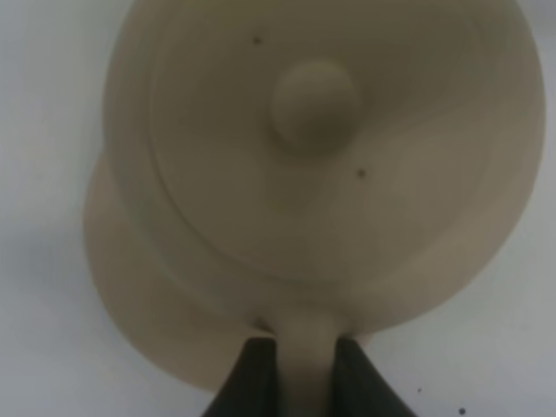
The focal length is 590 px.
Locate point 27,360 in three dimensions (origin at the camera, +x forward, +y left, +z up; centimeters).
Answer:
(23.6, 9.8, -6.0)

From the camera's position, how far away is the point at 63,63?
0.206 meters

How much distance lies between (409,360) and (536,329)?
0.145 ft

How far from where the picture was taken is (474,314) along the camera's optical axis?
20.5 centimetres

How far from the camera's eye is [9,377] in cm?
23.9

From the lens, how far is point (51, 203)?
22.1 cm

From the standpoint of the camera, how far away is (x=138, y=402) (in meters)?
0.221

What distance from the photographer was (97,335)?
22.3 cm

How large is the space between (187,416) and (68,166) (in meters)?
0.099

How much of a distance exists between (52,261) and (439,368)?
14.8 centimetres

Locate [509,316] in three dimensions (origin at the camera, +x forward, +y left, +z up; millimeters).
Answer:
(203, -79, -37)

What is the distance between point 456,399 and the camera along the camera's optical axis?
21.4 centimetres

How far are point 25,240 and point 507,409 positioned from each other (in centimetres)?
18.7

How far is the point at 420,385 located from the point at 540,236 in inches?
2.68

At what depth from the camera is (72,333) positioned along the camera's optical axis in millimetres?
228

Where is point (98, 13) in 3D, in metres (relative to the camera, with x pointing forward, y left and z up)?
(0.199, 0.060, 0.065)

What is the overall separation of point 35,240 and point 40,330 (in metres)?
0.036

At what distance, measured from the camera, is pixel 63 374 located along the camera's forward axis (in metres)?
0.231
